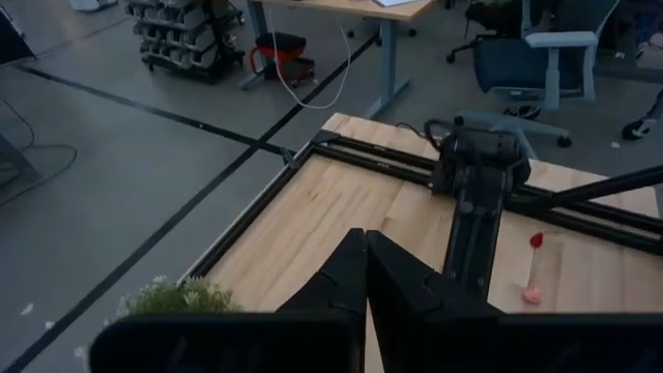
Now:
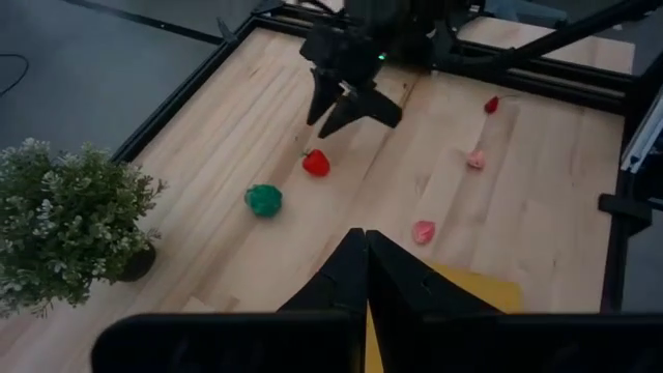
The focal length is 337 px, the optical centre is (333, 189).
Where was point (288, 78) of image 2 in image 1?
[347, 203]
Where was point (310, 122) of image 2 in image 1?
hidden
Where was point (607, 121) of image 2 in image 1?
[647, 261]
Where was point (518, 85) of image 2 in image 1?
[558, 221]
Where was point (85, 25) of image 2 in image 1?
[131, 122]
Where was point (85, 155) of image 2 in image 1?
[199, 292]
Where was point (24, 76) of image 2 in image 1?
[69, 165]
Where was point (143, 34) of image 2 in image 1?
[182, 133]
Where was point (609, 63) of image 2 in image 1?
[637, 205]
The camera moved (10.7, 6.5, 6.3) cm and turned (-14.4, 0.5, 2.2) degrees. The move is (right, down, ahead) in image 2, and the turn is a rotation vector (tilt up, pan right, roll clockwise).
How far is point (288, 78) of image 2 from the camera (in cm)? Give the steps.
Match in image 1: (347, 203)
Lens distortion: small
With the camera's turn undone = (347, 203) rotated by (14.4, -0.5, -2.2) degrees = (343, 117)
Disparity in x = 343 - 288 = 55 px
Pixels from centre = 343 - 333 = 10 px
Depth = (focal length * move right - pixels from centre * move ahead) / disparity = (337 * 10.7 - 10 * 6.3) / 55 = (3605.9 - 63) / 55 = 3542.9 / 55 = 64.4 cm
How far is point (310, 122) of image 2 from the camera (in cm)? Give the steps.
Match in image 1: hidden, so can't triangulate
Estimated depth: about 50.3 cm
